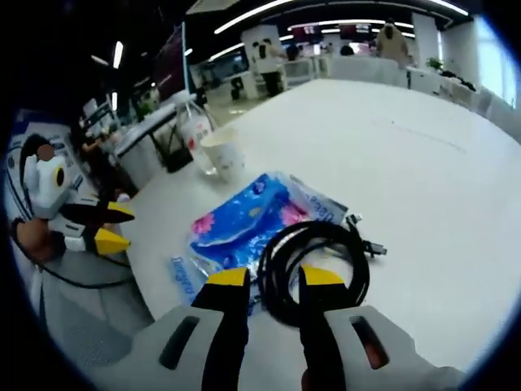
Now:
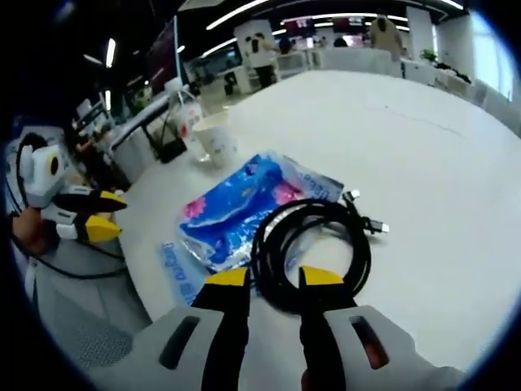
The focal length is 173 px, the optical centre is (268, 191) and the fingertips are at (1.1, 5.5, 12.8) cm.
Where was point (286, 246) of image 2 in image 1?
[291, 267]
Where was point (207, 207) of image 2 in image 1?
[216, 224]
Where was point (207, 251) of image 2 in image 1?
[216, 268]
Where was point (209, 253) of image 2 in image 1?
[218, 270]
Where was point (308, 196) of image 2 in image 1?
[313, 218]
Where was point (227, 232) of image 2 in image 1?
[235, 251]
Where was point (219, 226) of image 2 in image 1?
[228, 245]
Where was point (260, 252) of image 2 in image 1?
[266, 270]
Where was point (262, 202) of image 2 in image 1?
[269, 223]
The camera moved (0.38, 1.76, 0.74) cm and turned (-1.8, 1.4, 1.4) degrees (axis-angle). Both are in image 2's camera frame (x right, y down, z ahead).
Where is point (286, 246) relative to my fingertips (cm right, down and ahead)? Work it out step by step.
Same point in image 1: (291, 267)
Lens distortion: too large to triangulate
Depth by eye ~ 14.4 cm
Right of the camera ~ 1.5 cm
Down from the camera ~ 4.8 cm
From the fingertips = (right, down, depth) - fingertips = (1.5, 4.8, 14.4) - (1.1, 5.5, 12.8) = (0.4, -0.7, 1.6) cm
Between the fingers? no
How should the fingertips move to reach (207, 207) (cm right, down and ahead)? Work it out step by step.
Same point in image 1: (216, 224)
Lens distortion: too large to triangulate
Depth by eye ~ 19.9 cm
Right of the camera ~ -7.3 cm
Down from the camera ~ 2.0 cm
From the fingertips = (right, down, depth) - fingertips = (-7.3, 2.0, 19.9) - (1.1, 5.5, 12.8) = (-8.4, -3.5, 7.1) cm
Between the fingers? no
